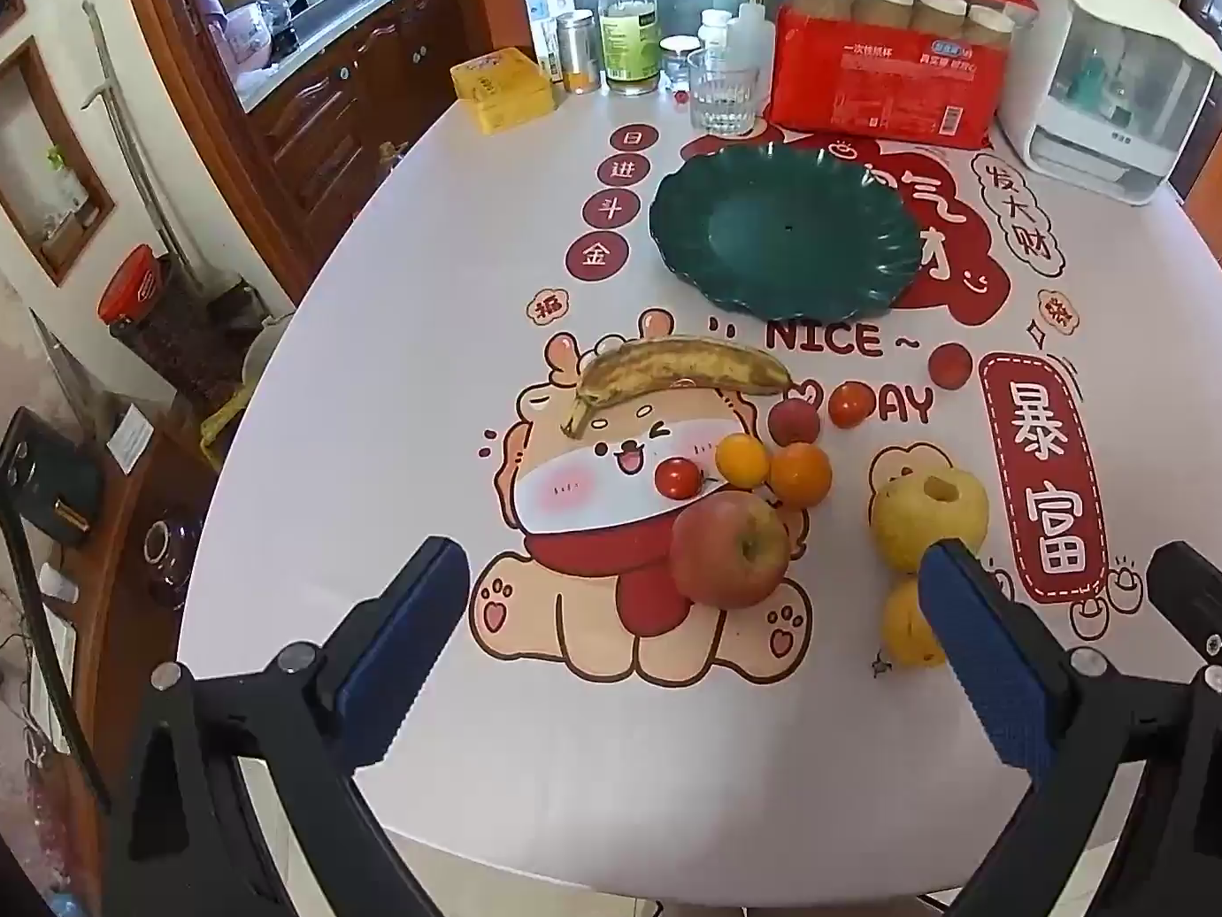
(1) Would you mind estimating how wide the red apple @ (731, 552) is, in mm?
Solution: Probably around 65 mm.
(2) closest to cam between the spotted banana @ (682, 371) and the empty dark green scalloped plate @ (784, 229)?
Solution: The spotted banana is closest.
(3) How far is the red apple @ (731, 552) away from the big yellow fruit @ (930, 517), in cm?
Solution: Close to 11.1 cm.
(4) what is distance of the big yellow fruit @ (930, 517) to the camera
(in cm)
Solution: It's 27.1 cm away.
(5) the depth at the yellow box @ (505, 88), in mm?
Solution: 576 mm, roughly.
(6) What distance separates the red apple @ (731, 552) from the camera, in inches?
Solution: That's 10.6 in.
